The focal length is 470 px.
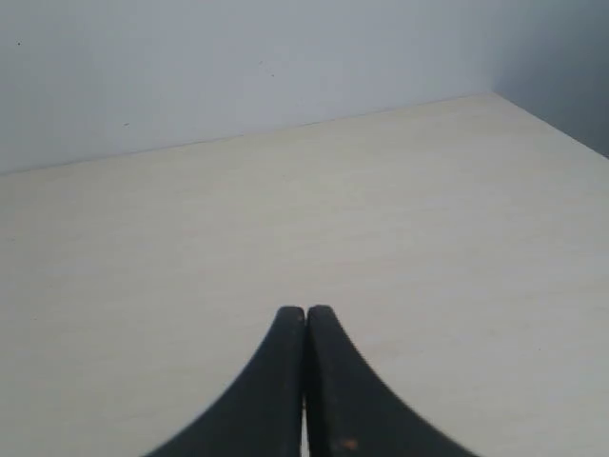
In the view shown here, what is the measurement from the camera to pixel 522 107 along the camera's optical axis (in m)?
0.683

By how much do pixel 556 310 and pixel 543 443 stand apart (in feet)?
0.335

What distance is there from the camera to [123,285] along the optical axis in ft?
1.331

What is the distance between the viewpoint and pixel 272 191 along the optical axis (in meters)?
0.503

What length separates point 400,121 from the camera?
60.9 cm

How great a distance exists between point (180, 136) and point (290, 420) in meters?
0.590

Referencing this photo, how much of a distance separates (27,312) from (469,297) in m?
0.354

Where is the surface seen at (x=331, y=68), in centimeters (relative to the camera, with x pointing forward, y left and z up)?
(59.9, -3.6, 18.1)

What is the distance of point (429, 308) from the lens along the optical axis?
34.3cm

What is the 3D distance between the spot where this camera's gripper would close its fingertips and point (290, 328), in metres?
0.020

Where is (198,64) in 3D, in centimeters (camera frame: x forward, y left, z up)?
(56.8, 12.6, 17.5)

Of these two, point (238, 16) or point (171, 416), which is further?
point (238, 16)

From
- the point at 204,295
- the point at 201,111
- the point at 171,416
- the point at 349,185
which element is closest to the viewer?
the point at 171,416

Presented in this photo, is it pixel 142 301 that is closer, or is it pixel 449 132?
pixel 142 301

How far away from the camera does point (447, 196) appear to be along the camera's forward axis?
0.458m

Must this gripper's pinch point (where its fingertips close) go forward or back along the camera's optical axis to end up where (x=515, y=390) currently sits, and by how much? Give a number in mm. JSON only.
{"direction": "forward", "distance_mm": 163}

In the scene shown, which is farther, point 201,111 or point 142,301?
point 201,111

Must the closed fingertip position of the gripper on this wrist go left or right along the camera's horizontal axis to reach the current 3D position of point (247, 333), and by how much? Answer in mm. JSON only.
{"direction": "left", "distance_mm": 40}

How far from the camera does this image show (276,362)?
88 millimetres

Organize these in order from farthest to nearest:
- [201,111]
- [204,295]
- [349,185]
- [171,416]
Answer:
[201,111] > [349,185] > [204,295] > [171,416]

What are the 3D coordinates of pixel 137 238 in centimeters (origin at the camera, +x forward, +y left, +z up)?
(46.1, 16.2, -2.8)

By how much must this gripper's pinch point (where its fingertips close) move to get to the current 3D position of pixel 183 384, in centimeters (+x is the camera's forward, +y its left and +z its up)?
(19.5, 8.0, -8.4)

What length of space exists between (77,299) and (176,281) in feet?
0.272

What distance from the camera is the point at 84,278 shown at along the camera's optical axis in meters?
0.419

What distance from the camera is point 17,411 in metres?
0.313

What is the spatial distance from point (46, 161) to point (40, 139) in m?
0.032

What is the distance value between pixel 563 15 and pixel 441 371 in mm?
536
